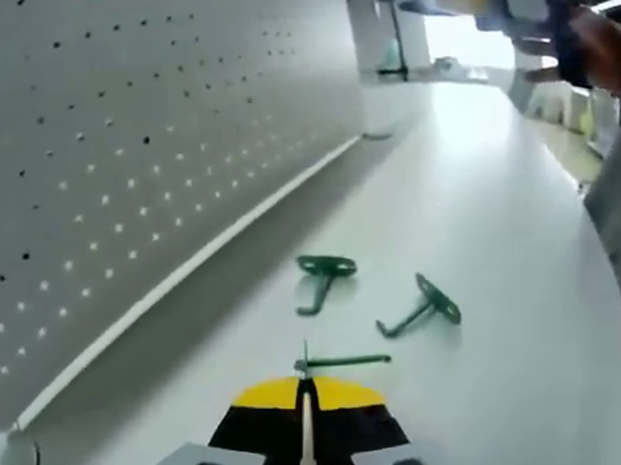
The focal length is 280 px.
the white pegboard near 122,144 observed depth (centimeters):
17.5
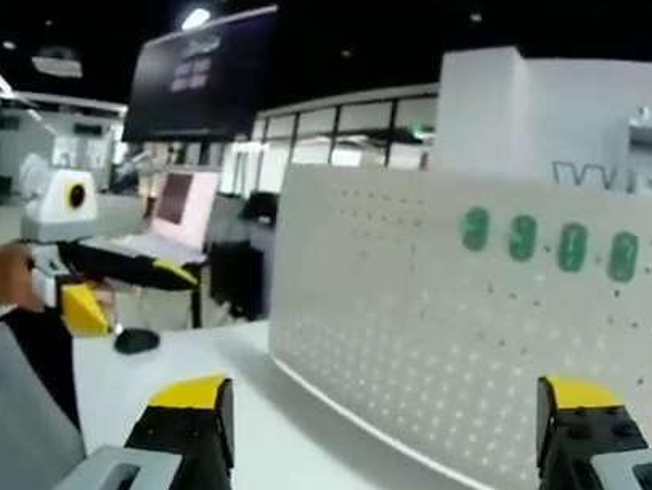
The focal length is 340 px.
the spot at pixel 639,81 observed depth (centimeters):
150.5
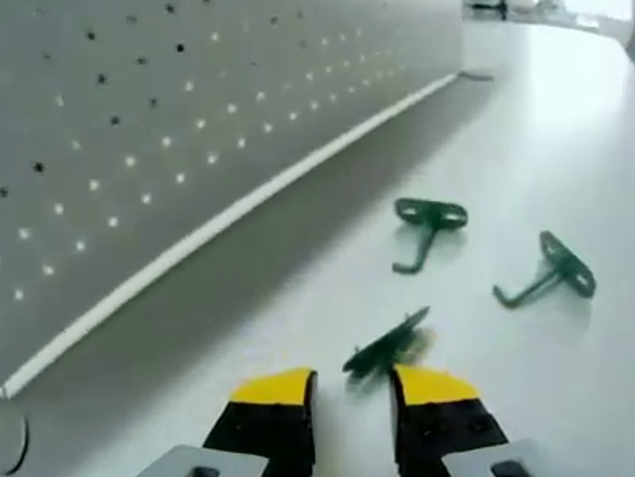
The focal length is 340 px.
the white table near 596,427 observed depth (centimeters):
8.2
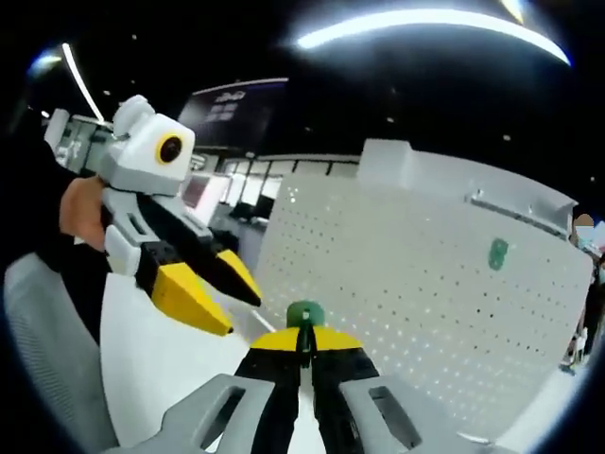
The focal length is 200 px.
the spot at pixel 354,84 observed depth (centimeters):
198.7
